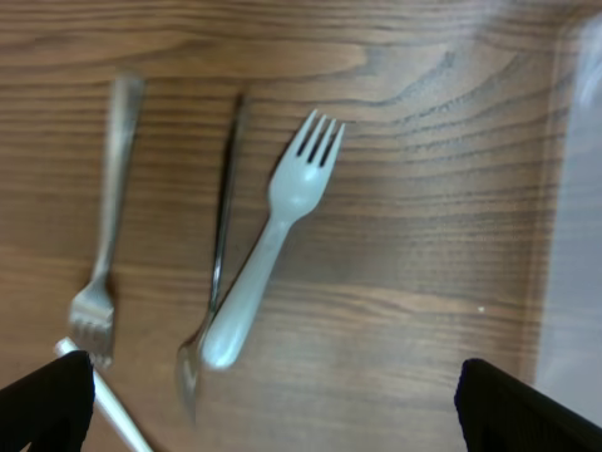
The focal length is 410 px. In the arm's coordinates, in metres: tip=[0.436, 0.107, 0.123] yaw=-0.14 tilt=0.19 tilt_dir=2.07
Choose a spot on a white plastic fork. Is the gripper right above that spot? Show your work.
White plastic fork: at (305, 167)
Where the gripper would land: (303, 219)
Gap right in the image ≈ 0.000 m
Gap up in the image ≈ 0.028 m
Image right, in the arm's axes = (cos(yaw), sin(yaw)) = (cos(-0.14), sin(-0.14)) = (0.990, -0.140)
Image up, in the arm's axes = (-sin(yaw), cos(yaw)) = (0.140, 0.990)
Move = gap right × image right + gap up × image up = 0.000 × (0.990, -0.140) + 0.028 × (0.140, 0.990) = (0.004, 0.028) m
Target = tip + move = (0.436, 0.107) + (0.004, 0.028) = (0.440, 0.135) m
Length of the move = √(0.004² + 0.028²) = 0.028 m
Lined up (within 0.02 m)? 0.028 ≥ 0.02, so no
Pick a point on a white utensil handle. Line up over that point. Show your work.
White utensil handle: at (230, 328)
Where the gripper would land: (303, 219)
Gap right in the image ≈ -0.042 m
Gap up in the image ≈ -0.069 m
Image right, in the arm's axes = (cos(yaw), sin(yaw)) = (cos(-0.14), sin(-0.14)) = (0.990, -0.140)
Image up, in the arm's axes = (-sin(yaw), cos(yaw)) = (0.140, 0.990)
Move = gap right × image right + gap up × image up = -0.042 × (0.990, -0.140) + (-0.069) × (0.140, 0.990) = (-0.051, -0.062) m
Target = tip + move = (0.436, 0.107) + (-0.051, -0.062) = (0.385, 0.045) m
Length of the move = √((-0.051)² + (-0.062)²) = 0.080 m
Lined up to begin with (within 0.02 m)? 0.080 ≥ 0.02, so no
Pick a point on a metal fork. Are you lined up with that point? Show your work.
Metal fork: at (90, 306)
Where the gripper would land: (303, 219)
Gap right in the image ≈ -0.126 m
Gap up in the image ≈ -0.058 m
Image right, in the arm's axes = (cos(yaw), sin(yaw)) = (cos(-0.14), sin(-0.14)) = (0.990, -0.140)
Image up, in the arm's axes = (-sin(yaw), cos(yaw)) = (0.140, 0.990)
Move = gap right × image right + gap up × image up = -0.126 × (0.990, -0.140) + (-0.058) × (0.140, 0.990) = (-0.133, -0.040) m
Target = tip + move = (0.436, 0.107) + (-0.133, -0.040) = (0.303, 0.067) m
Length of the move = √((-0.133)² + (-0.040)²) = 0.139 m
Lined up (within 0.02 m)? 0.139 ≥ 0.02, so no
